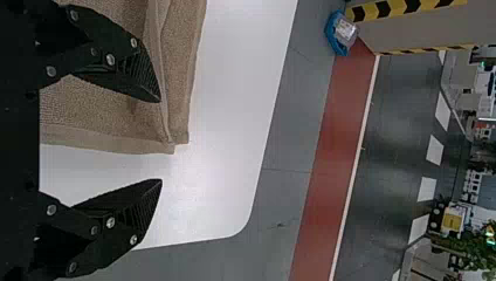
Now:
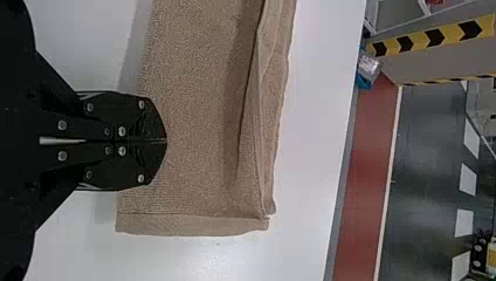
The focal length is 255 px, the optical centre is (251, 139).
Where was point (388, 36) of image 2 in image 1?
[368, 1]
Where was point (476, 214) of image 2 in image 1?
[439, 182]
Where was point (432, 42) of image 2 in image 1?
[408, 8]
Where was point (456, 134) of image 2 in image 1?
[429, 105]
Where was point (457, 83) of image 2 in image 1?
[435, 55]
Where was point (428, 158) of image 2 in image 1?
[399, 128]
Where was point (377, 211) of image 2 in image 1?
[345, 175]
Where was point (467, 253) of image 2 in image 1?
[426, 216]
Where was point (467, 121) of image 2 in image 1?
[440, 94]
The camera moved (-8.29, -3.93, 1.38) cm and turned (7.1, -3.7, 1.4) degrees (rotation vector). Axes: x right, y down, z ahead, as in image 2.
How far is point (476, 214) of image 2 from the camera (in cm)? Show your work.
Match in image 1: (439, 182)
Lens distortion: small
With the camera's turn undone = (439, 182) rotated by (-7.1, 3.7, -1.4) degrees = (473, 213)
Disparity in x = 473 − 476 = -3 px, too small to triangulate
Estimated depth ≈ 692.1 cm
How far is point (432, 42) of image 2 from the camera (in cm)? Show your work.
Match in image 1: (408, 8)
Lens distortion: small
With the camera's turn undone = (408, 8) rotated by (-7.1, 3.7, -1.4) degrees = (419, 37)
Disparity in x = 419 − 432 = -13 px
Pixels from centre = 419 − 251 = 168 px
Depth = (focal length × move right − pixels from centre × move ahead) / disparity = (255 × (-8.29) − 168 × 1.38) / (-13) = (-2113.95 − 231.84) / (-13) = -2345.79 / (-13) = 180.4 cm
